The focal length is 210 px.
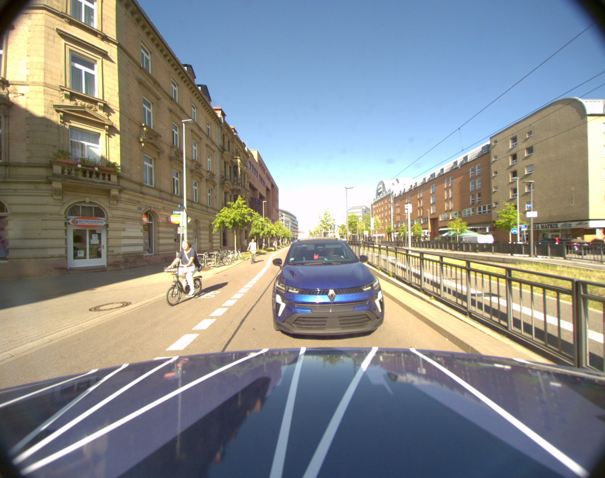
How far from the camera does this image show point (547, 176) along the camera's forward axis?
2939 centimetres

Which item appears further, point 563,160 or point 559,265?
point 563,160

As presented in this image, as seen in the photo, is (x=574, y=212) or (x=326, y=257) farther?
(x=574, y=212)

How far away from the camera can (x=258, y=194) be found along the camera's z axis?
152ft

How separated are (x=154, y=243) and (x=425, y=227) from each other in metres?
66.9

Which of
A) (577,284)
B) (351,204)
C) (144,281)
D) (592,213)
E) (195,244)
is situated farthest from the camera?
(592,213)

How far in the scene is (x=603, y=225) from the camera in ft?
83.2

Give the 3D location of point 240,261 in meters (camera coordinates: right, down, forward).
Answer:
(-5.53, 1.79, 18.52)

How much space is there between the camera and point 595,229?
27012 millimetres

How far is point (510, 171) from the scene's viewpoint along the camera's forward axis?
34707 millimetres

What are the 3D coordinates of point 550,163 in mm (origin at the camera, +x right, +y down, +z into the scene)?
(33675, -10557, 28975)

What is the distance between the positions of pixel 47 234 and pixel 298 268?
12.8m

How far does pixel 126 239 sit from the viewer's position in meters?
12.3

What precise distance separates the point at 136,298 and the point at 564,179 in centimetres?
4529

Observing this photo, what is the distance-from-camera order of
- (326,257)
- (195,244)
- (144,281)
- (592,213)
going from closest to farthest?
(326,257), (144,281), (195,244), (592,213)

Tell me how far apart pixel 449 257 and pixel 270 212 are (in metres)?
52.0

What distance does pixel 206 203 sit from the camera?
872 inches

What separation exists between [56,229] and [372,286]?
14646 mm

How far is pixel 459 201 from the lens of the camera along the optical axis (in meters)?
47.4

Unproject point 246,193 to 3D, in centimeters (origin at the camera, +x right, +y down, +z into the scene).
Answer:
(-863, -718, 3197)

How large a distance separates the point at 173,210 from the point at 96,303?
1183 centimetres

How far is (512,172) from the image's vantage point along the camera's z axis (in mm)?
34570

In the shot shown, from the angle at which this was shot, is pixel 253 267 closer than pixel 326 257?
No
